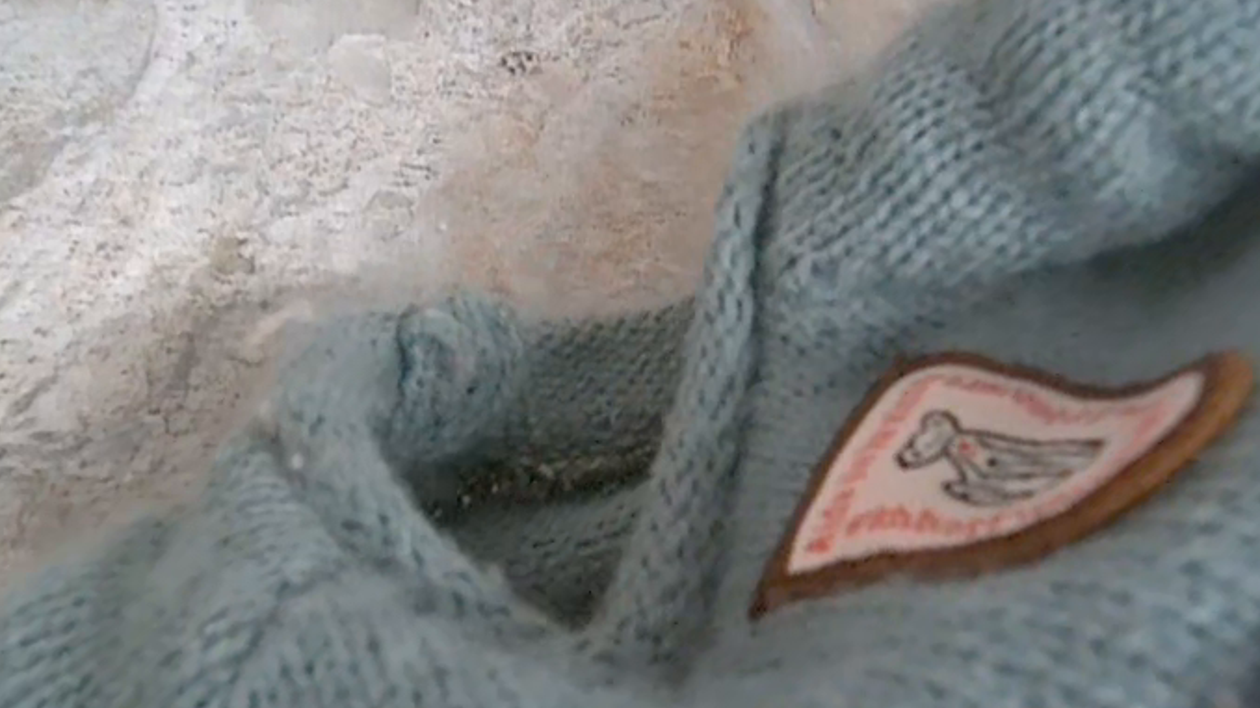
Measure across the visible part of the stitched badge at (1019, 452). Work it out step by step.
Real span: about 3.4 cm
Edge pixels: (807, 492), (1240, 411)
Span in the image = sqrt((1240 - 807)^2 + (492 - 411)^2) = 441 px
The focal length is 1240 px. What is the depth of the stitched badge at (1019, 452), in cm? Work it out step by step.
Distance = focal length * real span / span in the image = 1240 * 3.4 / 441 = 9.6 cm
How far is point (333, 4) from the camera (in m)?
0.200
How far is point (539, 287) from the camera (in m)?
0.193
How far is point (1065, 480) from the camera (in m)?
0.092
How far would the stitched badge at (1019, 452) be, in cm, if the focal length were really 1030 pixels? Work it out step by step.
Distance = focal length * real span / span in the image = 1030 * 3.4 / 441 = 7.9 cm
